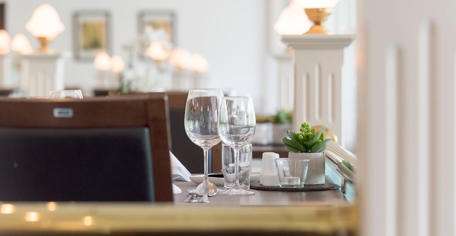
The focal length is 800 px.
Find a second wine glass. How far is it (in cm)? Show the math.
Position in the image: (237, 131)
Edge pixels: (237, 96), (237, 194)
Size in pixels = 194 - 96 = 98 px
Real size ≈ 19.9 cm
Distance = focal length × real size / size in pixels = 800 × 19.9 / 98 = 162.4 cm
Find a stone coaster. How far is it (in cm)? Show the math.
Position in the image: (300, 189)
Edge pixels: (250, 187), (339, 187)
Size in pixels = 339 - 250 = 89 px
Real size ≈ 19.2 cm
Distance = focal length × real size / size in pixels = 800 × 19.2 / 89 = 172.6 cm
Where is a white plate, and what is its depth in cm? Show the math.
Position in the image: (221, 179)
Edge pixels: (190, 179), (258, 178)
Size in pixels = √((258 - 190)² + (179 - 178)²) = 68 px
Real size ≈ 15.4 cm
Distance = focal length × real size / size in pixels = 800 × 15.4 / 68 = 181.2 cm
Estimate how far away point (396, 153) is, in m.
1.20
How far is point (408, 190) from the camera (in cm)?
119.7
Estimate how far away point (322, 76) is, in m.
2.55
